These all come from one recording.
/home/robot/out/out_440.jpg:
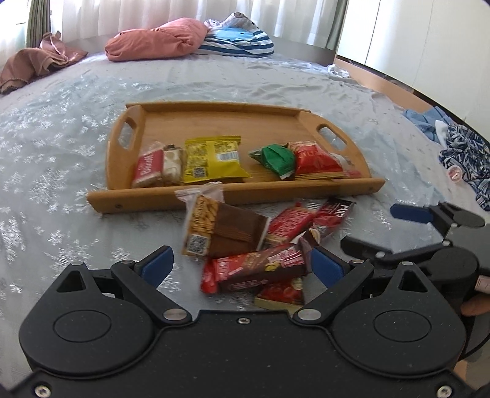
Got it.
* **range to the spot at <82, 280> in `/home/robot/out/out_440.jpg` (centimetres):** 6.9
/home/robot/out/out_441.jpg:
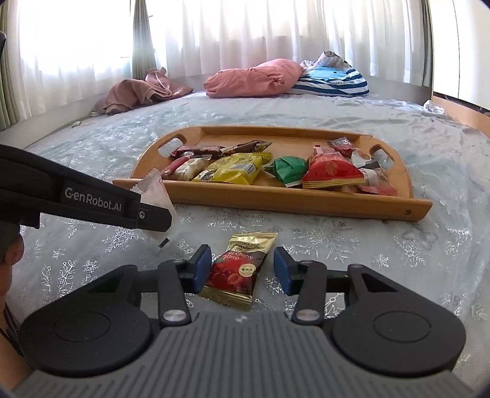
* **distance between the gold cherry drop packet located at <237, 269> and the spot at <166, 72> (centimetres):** 195.1
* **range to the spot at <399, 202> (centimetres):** 19.1
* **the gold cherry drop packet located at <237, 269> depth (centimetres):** 12.9
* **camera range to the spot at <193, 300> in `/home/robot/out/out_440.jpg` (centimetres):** 15.3
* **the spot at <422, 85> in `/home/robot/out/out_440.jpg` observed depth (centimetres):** 82.3
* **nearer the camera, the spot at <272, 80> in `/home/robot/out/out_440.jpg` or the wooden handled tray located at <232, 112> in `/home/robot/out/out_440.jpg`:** wooden handled tray located at <232, 112> in `/home/robot/out/out_440.jpg`
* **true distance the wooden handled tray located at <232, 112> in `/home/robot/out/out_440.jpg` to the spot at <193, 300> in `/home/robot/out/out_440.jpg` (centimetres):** 35.4
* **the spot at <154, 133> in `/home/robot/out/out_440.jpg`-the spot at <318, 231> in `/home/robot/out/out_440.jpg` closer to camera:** spot at <318, 231> in `/home/robot/out/out_440.jpg`
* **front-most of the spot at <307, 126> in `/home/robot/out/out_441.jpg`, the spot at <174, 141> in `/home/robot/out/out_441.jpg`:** spot at <174, 141> in `/home/robot/out/out_441.jpg`
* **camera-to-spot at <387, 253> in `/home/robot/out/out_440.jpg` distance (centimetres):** 14.9
